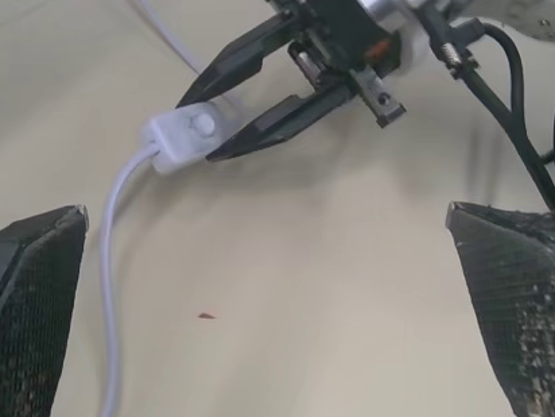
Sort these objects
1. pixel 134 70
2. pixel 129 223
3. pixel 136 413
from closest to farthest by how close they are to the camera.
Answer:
pixel 136 413
pixel 129 223
pixel 134 70

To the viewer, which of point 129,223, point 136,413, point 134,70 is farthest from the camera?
point 134,70

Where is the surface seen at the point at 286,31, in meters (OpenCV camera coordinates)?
(0.004, -0.087, 0.258)

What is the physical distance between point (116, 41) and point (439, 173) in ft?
0.755

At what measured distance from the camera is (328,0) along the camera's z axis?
0.809 ft

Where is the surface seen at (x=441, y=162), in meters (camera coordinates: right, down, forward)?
(0.104, -0.030, 0.350)

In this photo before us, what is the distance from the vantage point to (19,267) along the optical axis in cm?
6.9

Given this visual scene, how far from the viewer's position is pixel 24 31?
33.1cm

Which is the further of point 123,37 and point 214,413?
point 123,37

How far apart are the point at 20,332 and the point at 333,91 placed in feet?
0.705

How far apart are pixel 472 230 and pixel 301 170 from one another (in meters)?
0.221

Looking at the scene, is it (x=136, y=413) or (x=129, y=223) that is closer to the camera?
(x=136, y=413)

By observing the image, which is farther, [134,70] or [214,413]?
[134,70]

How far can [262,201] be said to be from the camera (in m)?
0.291

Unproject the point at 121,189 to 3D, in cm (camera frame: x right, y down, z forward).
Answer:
(-7.9, -1.0, 26.5)

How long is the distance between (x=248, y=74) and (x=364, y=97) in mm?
60

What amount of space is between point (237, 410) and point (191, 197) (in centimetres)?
11.0

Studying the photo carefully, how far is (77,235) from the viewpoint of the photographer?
0.093 m

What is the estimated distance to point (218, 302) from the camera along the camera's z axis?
24.3 centimetres

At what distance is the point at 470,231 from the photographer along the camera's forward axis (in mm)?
97

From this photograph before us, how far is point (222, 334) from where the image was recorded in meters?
0.233

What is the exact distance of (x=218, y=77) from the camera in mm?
257

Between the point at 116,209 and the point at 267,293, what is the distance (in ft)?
0.275
